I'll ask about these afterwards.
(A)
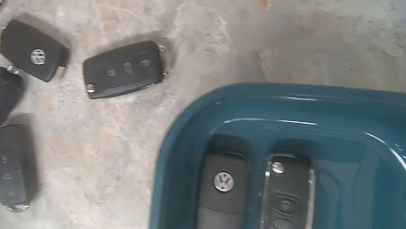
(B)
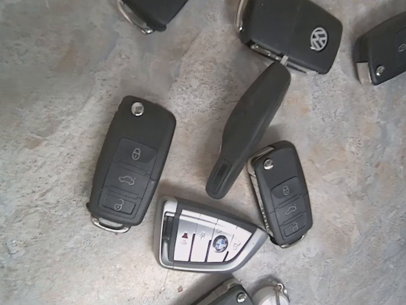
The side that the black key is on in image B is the right.
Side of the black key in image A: left.
